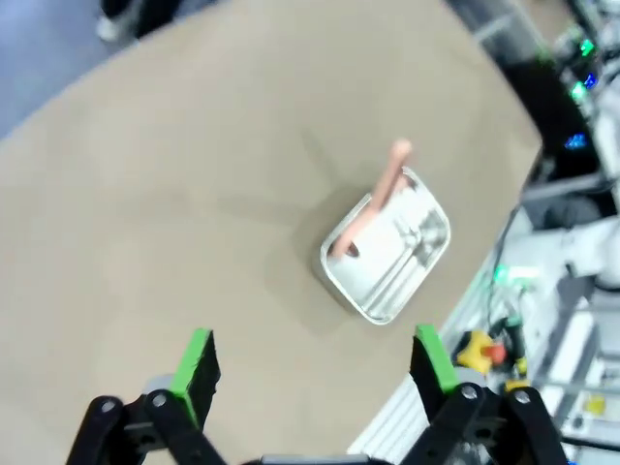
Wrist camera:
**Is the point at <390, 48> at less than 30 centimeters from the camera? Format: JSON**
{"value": false}

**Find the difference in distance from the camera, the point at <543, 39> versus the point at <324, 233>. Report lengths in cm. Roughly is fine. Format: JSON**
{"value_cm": 76}

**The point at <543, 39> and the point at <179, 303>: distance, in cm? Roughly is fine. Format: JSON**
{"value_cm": 183}

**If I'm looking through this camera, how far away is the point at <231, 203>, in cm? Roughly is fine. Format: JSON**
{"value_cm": 40}

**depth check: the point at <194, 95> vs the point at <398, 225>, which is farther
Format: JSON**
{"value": "point at <398, 225>"}

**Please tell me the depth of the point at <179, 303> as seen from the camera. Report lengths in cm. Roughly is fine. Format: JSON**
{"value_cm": 37}

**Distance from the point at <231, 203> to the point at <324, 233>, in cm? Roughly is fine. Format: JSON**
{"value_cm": 12}

